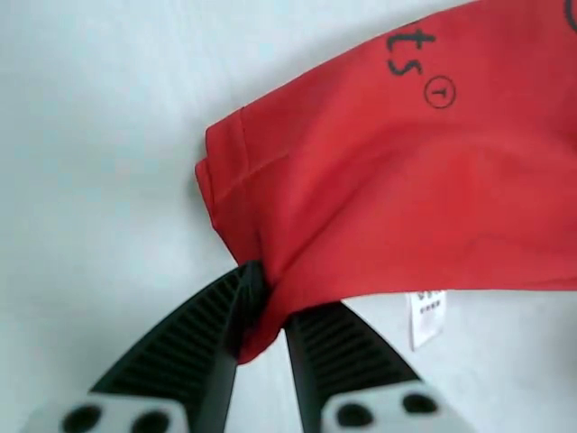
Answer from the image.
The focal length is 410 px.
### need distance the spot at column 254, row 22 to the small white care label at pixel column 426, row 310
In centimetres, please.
Close to 14.4 centimetres.

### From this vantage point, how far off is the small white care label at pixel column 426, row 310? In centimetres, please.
19.1 centimetres from the camera.

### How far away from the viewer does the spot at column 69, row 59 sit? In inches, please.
Somewhere near 6.1 inches.

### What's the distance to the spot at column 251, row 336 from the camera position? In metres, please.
Estimated at 0.125 metres.

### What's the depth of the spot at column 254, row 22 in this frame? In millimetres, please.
I'd estimate 149 millimetres.

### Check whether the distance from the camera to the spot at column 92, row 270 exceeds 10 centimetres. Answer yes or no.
yes

